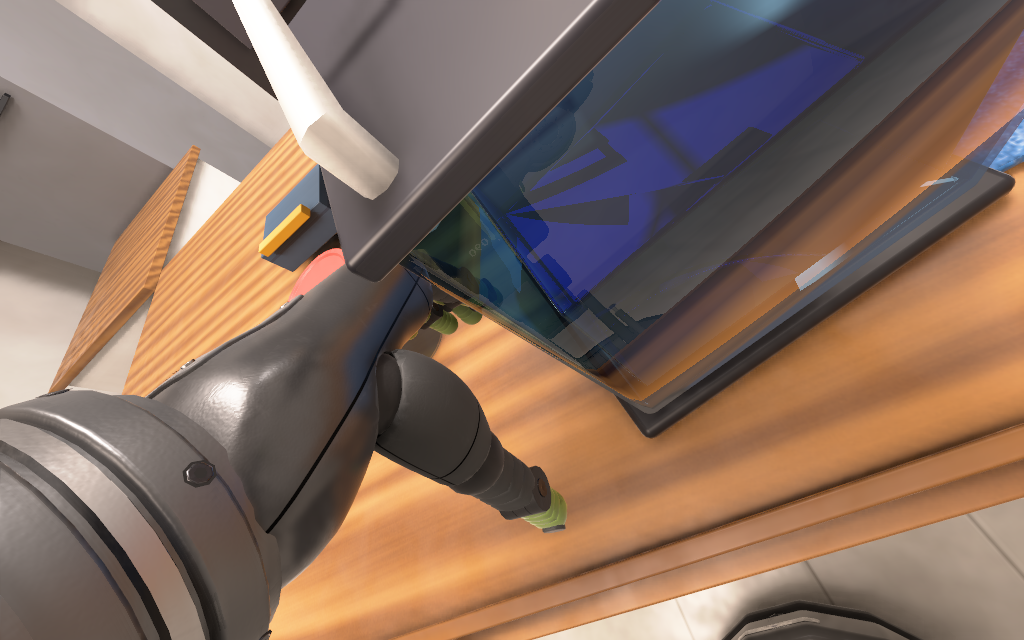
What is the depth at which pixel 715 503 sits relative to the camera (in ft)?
0.727

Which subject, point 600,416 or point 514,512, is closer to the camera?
point 514,512

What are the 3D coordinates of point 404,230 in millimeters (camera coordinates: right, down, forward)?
(-19, -16, 66)

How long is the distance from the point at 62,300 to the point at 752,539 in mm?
3312

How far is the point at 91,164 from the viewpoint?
1607 mm

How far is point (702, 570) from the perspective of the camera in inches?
8.42

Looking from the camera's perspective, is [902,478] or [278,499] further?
[902,478]

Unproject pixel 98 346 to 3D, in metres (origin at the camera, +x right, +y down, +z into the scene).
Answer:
(-1.461, 0.094, 1.303)

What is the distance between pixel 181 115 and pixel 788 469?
2.785 meters

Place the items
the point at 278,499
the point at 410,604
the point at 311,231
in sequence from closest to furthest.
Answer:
1. the point at 278,499
2. the point at 410,604
3. the point at 311,231

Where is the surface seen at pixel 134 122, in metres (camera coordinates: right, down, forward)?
(-1.709, -0.894, 1.670)

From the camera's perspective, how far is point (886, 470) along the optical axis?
0.183 metres

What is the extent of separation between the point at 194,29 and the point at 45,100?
75.15 inches

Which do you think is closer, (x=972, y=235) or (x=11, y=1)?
(x=972, y=235)

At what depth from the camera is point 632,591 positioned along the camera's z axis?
0.749 feet

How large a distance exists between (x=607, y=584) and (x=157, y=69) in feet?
10.324

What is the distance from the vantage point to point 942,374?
190mm

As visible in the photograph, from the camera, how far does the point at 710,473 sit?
0.748 ft

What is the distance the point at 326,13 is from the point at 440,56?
0.112m

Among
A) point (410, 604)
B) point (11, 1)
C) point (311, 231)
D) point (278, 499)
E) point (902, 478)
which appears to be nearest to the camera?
point (278, 499)

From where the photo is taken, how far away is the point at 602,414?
0.906 feet

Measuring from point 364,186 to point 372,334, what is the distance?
41mm

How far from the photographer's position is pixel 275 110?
2.368m
